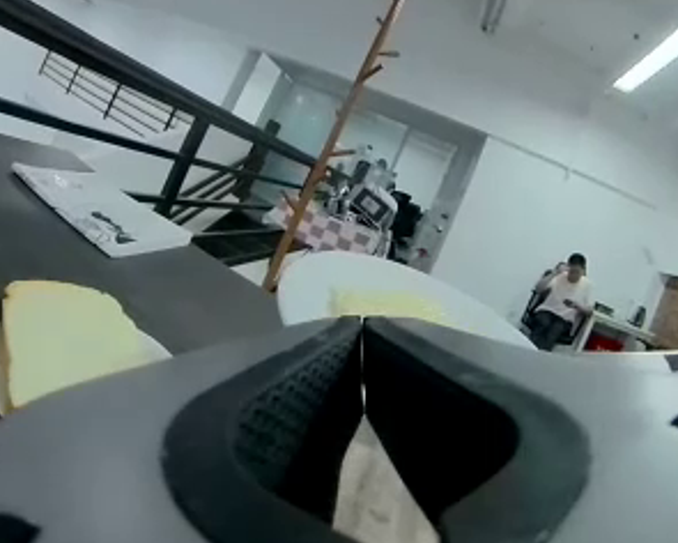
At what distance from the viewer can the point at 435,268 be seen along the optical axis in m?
3.96

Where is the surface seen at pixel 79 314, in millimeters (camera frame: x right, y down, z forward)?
(-203, 46, 253)

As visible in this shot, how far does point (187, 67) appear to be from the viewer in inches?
159.98

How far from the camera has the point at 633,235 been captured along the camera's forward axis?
3.55 metres

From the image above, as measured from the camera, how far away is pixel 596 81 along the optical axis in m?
3.21

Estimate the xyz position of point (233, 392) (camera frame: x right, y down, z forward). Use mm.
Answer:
(-22, 27, 76)

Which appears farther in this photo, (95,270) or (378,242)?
(378,242)

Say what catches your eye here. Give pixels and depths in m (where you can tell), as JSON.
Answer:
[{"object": "plate", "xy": [309, 288]}, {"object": "bread", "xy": [72, 341], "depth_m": 0.225}]

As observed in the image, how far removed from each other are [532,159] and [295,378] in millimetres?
4313

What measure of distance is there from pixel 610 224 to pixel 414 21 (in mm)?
3498

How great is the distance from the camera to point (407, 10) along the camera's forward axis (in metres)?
3.36

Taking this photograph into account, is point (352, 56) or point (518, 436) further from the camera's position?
point (352, 56)

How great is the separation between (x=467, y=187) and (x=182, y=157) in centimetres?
331.3

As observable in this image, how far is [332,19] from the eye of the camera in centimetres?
372.8

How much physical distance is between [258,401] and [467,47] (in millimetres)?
4493

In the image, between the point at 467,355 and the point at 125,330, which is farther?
the point at 125,330

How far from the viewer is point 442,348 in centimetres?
9.3

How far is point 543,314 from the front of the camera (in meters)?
3.33
